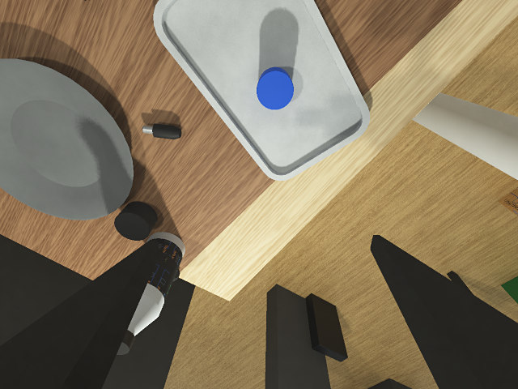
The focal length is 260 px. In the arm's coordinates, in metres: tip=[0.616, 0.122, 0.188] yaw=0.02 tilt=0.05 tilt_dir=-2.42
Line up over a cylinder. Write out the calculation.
Cylinder: at (274, 88)
Going straight down, the gripper lands at: (269, 115)
Offset right in the picture ≈ 0.006 m
Offset up in the picture ≈ 0.034 m
Picture right, in the arm's axes = (cos(yaw), sin(yaw)) = (cos(0.02), sin(0.02)) = (1.000, 0.020)
Picture up, in the arm's axes = (-sin(yaw), cos(yaw)) = (-0.020, 1.000)
Move = offset right × picture right + offset up × picture up = 0.006 × (1.000, 0.020) + 0.034 × (-0.020, 1.000) = (0.005, 0.034) m
Goal = tip + move = (0.616, 0.122) + (0.005, 0.034) = (0.621, 0.156) m
Distance to move = √(0.005² + 0.034²) = 0.034 m
Lined up already (within 0.02 m)? 0.034 ≥ 0.02, so no
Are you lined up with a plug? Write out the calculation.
Plug: at (163, 131)
Going straight down, the gripper lands at: (269, 115)
Offset right in the picture ≈ -0.122 m
Offset up in the picture ≈ -0.014 m
Picture right, in the arm's axes = (cos(yaw), sin(yaw)) = (cos(0.02), sin(0.02)) = (1.000, 0.020)
Picture up, in the arm's axes = (-sin(yaw), cos(yaw)) = (-0.020, 1.000)
Move = offset right × picture right + offset up × picture up = -0.122 × (1.000, 0.020) + (-0.014) × (-0.020, 1.000) = (-0.122, -0.016) m
Goal = tip + move = (0.616, 0.122) + (-0.122, -0.016) = (0.494, 0.106) m
Distance to move = √((-0.122)² + (-0.016)²) = 0.123 m
Lined up (within 0.02 m)? 0.123 ≥ 0.02, so no
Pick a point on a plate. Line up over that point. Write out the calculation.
Plate: at (59, 145)
Going straight down, the gripper lands at: (269, 115)
Offset right in the picture ≈ -0.264 m
Offset up in the picture ≈ -0.033 m
Picture right, in the arm's axes = (cos(yaw), sin(yaw)) = (cos(0.02), sin(0.02)) = (1.000, 0.020)
Picture up, in the arm's axes = (-sin(yaw), cos(yaw)) = (-0.020, 1.000)
Move = offset right × picture right + offset up × picture up = -0.264 × (1.000, 0.020) + (-0.033) × (-0.020, 1.000) = (-0.263, -0.038) m
Goal = tip + move = (0.616, 0.122) + (-0.263, -0.038) = (0.353, 0.084) m
Distance to move = √((-0.263)² + (-0.038)²) = 0.266 m
Lined up already (within 0.02 m)? 0.266 ≥ 0.02, so no
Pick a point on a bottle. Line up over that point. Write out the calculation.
Bottle: at (155, 286)
Going straight down, the gripper lands at: (269, 115)
Offset right in the picture ≈ -0.142 m
Offset up in the picture ≈ -0.184 m
Picture right, in the arm's axes = (cos(yaw), sin(yaw)) = (cos(0.02), sin(0.02)) = (1.000, 0.020)
Picture up, in the arm's axes = (-sin(yaw), cos(yaw)) = (-0.020, 1.000)
Move = offset right × picture right + offset up × picture up = -0.142 × (1.000, 0.020) + (-0.184) × (-0.020, 1.000) = (-0.138, -0.187) m
Goal = tip + move = (0.616, 0.122) + (-0.138, -0.187) = (0.478, -0.065) m
Distance to move = √((-0.138)² + (-0.187)²) = 0.232 m
Lined up already (within 0.02 m)? 0.232 ≥ 0.02, so no
